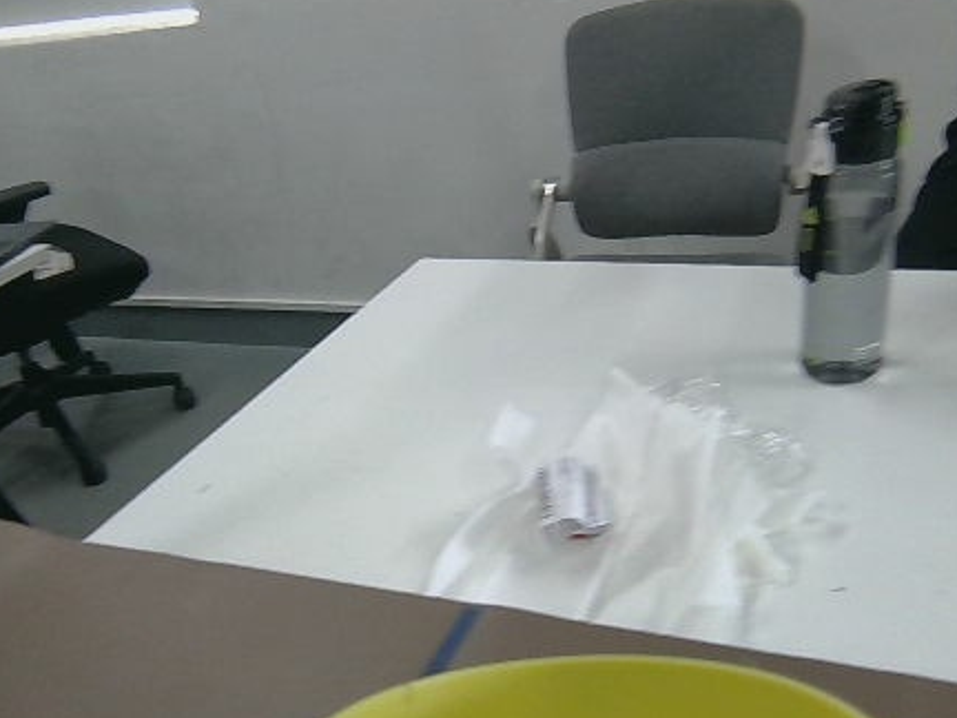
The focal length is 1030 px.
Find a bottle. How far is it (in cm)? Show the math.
Location: (849, 218)
Edges: (838, 383), (857, 82)
Size in the image = sqrt((857 - 838)^2 + (383 - 82)^2) = 302 px
True size: about 23.9 cm
Depth = focal length * true size / size in the image = 1030 * 23.9 / 302 = 81.5 cm
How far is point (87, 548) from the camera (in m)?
0.613
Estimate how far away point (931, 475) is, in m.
0.743
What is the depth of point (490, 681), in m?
0.135
